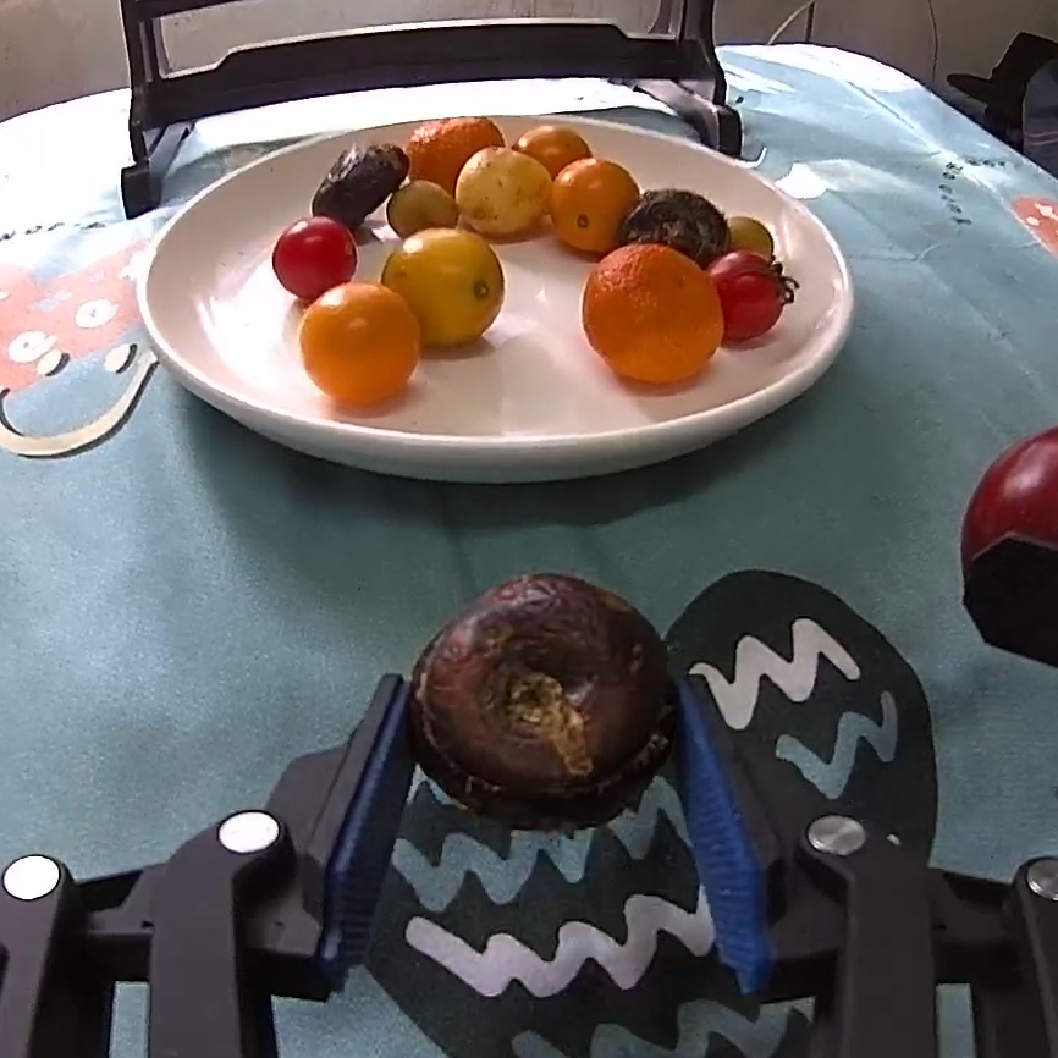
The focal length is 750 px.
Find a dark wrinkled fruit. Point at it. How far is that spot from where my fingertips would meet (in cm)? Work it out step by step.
Where the fingertips would meet: pixel (538, 695), depth ≈ 13.1 cm
Dark wrinkled fruit: pixel (543, 720), depth ≈ 10.7 cm
Ahead = object depth − fingertip depth = 10.7 − 13.1 = -2.4 cm
Right of the fingertips ≈ 0.1 cm
Down from the fingertips ≈ -0.2 cm
Straight-line distance = √(ahead² + right² + down²) = √((-2.4)² + 0.1² + (-0.2)²) = 2.4 cm
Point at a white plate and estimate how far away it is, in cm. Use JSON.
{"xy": [516, 406], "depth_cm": 22.5}
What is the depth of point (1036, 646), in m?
0.10
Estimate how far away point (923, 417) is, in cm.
23.9
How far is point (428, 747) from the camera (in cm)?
10.9
